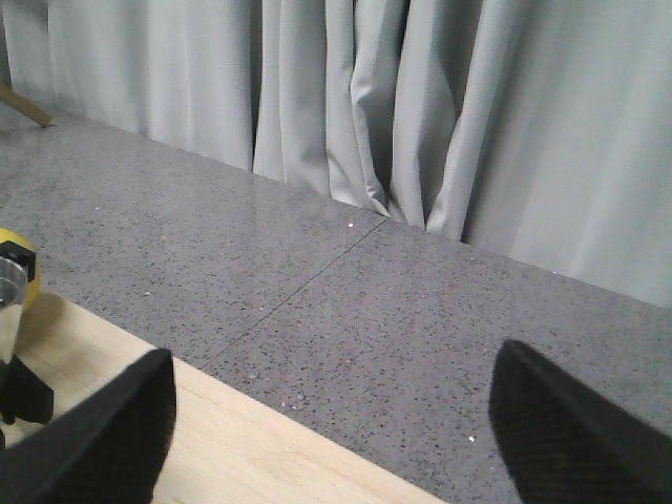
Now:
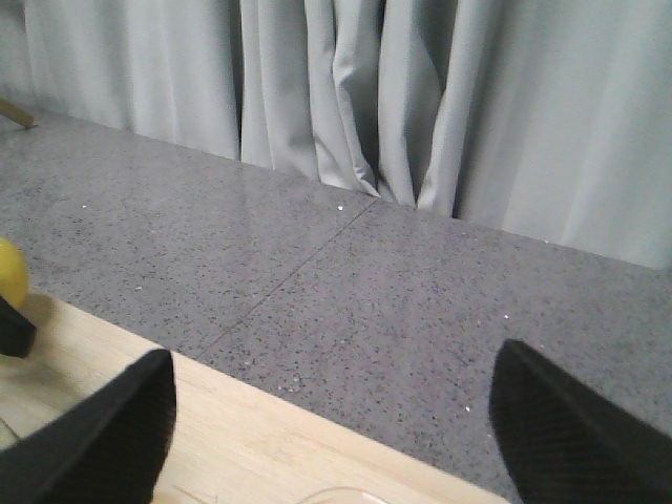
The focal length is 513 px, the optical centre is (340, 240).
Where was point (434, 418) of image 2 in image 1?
[437, 446]
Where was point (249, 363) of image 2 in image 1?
[253, 377]
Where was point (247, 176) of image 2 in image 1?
[258, 188]
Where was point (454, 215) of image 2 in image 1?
[463, 240]
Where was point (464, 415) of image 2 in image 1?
[468, 445]
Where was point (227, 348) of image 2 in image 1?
[232, 359]
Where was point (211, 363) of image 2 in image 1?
[216, 374]
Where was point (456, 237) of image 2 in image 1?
[464, 262]
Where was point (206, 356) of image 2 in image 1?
[211, 367]
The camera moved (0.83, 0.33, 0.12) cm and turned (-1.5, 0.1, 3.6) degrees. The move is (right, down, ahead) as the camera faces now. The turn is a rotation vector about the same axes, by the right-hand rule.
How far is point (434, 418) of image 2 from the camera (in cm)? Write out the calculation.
Same point in image 1: (437, 446)
Lens distortion: small
Corrected for the turn = (437, 446) rotated by (1.5, -0.1, -3.6) degrees = (447, 424)
Parallax in x = 447 - 434 = 13 px
Pixels from centre = 447 - 340 = 107 px
Depth = (focal length * move right - pixels from centre * move ahead) / parallax = (513 * 0.83 - 107 * 0.12) / 13 = (425.79 - 12.84) / 13 = 412.95 / 13 = 31.8 cm
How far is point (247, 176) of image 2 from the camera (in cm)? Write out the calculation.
Same point in image 1: (258, 188)
Lens distortion: small
Corrected for the turn = (258, 188) rotated by (1.5, -0.1, -3.6) degrees = (253, 180)
Parallax in x = 253 - 247 = 6 px, too small to triangulate
Depth by eye: about 62.7 cm
